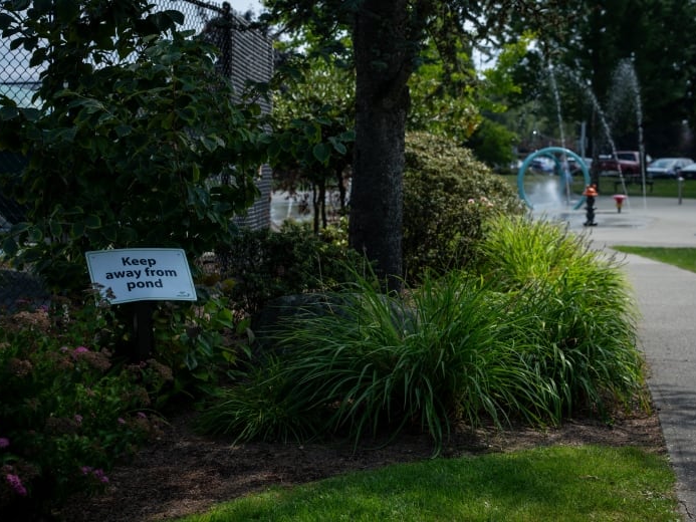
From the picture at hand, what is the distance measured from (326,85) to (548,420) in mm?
8106

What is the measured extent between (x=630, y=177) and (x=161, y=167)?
47519mm

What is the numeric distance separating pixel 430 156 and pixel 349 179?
2822 mm

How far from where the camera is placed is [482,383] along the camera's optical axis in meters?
5.23

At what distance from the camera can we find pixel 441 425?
16.9 feet

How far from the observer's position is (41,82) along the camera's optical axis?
18.4 feet

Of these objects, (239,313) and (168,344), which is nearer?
(168,344)

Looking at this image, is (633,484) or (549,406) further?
(549,406)

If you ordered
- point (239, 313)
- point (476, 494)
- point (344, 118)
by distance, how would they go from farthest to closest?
point (344, 118) → point (239, 313) → point (476, 494)

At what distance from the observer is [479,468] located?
4381 mm

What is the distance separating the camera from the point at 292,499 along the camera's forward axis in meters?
3.99

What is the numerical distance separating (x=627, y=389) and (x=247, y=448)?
2.51 m

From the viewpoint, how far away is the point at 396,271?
8182 mm

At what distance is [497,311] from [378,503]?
203 cm

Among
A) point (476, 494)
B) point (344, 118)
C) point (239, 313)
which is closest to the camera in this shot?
point (476, 494)

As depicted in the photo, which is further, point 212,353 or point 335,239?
point 335,239

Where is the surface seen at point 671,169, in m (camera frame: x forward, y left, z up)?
(54.73, -19.51, 5.54)

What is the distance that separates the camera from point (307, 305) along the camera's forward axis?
6.17m

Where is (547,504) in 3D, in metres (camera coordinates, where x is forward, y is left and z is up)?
(3.93, -0.86, -1.05)

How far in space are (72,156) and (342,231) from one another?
5.22 m

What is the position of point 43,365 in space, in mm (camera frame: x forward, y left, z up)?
(3790, 1257, -434)

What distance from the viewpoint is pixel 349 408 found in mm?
5290

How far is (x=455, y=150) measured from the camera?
448 inches
